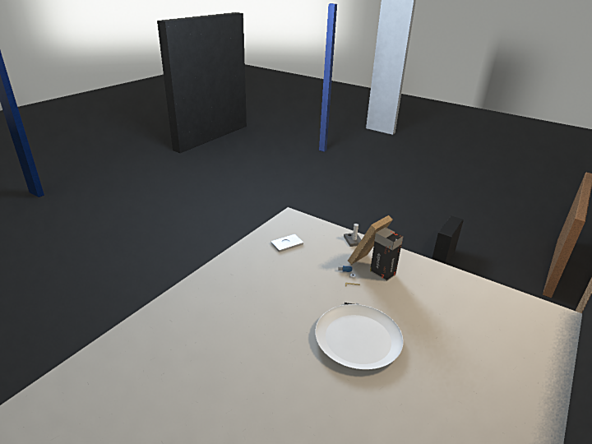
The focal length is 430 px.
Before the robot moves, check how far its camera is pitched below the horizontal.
Around 31 degrees
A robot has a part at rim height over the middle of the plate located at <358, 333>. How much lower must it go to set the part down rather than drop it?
Around 1.4 centimetres
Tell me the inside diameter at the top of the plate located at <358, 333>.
Around 20.8 centimetres
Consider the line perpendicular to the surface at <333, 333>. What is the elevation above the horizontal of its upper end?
Around 90 degrees
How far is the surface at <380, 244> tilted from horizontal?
Around 90 degrees
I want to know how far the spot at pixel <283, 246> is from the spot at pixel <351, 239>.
Around 22.4 centimetres
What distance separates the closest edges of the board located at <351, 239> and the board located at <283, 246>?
Around 14.3 centimetres
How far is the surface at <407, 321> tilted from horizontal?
Around 0 degrees
